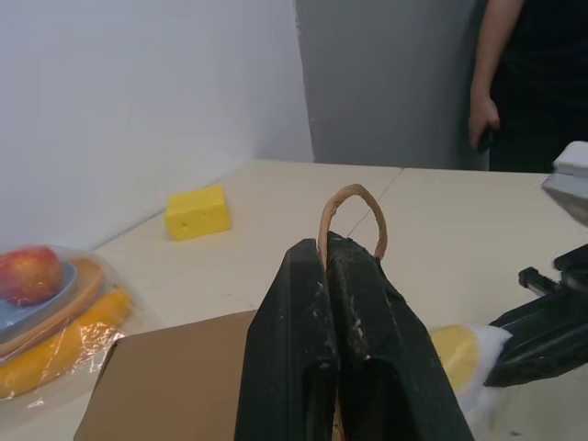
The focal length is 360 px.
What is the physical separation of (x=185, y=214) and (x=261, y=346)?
23.68 inches

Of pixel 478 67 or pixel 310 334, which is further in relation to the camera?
pixel 478 67

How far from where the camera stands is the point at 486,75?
3.012 feet

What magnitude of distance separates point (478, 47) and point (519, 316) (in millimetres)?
953

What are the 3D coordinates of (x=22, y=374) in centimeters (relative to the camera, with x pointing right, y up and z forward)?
(-26.8, -15.2, 36.5)

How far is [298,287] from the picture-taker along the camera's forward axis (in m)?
0.068

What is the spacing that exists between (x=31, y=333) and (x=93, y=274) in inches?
4.52

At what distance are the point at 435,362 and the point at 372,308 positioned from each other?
0.013m

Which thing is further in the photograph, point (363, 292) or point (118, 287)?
point (118, 287)

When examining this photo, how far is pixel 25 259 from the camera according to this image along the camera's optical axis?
45.7 centimetres

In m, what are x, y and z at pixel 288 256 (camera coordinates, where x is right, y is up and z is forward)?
(-0.001, -0.007, 0.079)

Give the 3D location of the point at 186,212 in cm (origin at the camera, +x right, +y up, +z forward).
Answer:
(-18.1, 1.6, 63.4)

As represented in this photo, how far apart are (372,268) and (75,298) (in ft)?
1.507

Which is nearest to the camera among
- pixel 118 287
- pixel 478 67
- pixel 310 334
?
pixel 310 334

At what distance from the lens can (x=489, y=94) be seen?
3.060 ft

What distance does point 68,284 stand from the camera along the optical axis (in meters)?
0.474

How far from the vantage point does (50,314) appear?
412 millimetres

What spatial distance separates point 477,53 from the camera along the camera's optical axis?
0.923 metres

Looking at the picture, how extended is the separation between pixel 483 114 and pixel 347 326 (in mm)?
1050

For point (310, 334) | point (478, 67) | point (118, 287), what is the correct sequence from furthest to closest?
1. point (478, 67)
2. point (118, 287)
3. point (310, 334)

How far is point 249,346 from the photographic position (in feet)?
0.210

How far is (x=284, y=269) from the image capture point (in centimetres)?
7.6
